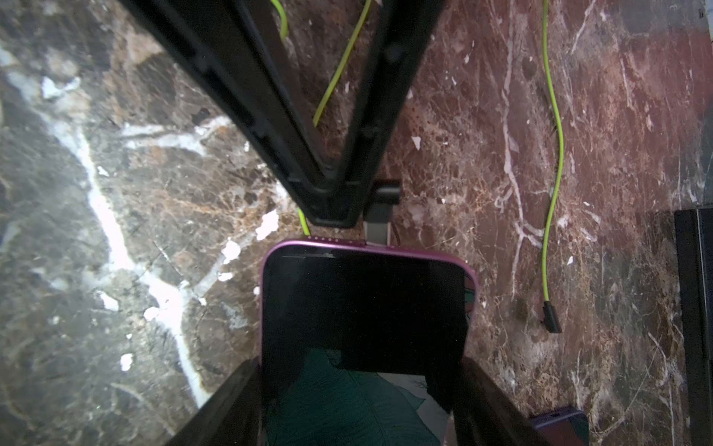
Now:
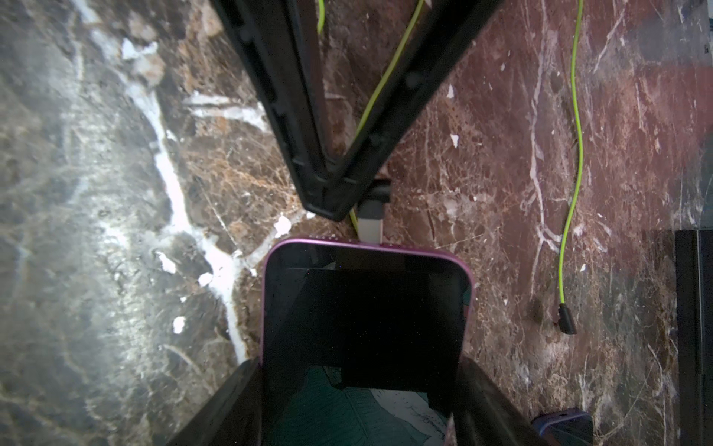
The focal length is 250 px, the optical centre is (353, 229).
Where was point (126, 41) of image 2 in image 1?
[46, 80]
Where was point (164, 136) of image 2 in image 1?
[95, 173]
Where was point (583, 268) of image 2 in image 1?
[570, 260]
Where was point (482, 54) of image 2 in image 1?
[442, 48]
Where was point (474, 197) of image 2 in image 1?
[442, 200]
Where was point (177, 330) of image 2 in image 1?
[125, 368]
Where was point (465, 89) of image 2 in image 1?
[426, 87]
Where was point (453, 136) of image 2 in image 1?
[415, 138]
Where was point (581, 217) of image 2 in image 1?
[565, 208]
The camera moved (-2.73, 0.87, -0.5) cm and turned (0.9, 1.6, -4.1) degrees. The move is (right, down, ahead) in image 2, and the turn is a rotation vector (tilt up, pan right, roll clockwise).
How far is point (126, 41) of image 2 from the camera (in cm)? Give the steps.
Match in image 1: (46, 80)
Lens distortion: small, but non-square pixels can throw off triangulation
Estimated depth ≈ 9.9 cm
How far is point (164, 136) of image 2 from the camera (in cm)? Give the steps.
Match in image 1: (95, 173)
Lens distortion: small
Corrected for the turn = (95, 173) rotated by (-0.9, -1.6, 4.1) degrees = (86, 157)
Shift in x = 86 - 164 = -78 px
Pixels from centre = 86 - 353 = -267 px
Depth = (focal length × move right - pixels from centre × move ahead) / shift = (250 × (-2.73) - (-267) × (-0.5)) / (-78) = (-682.5 - 133.5) / (-78) = -816 / (-78) = 10.5 cm
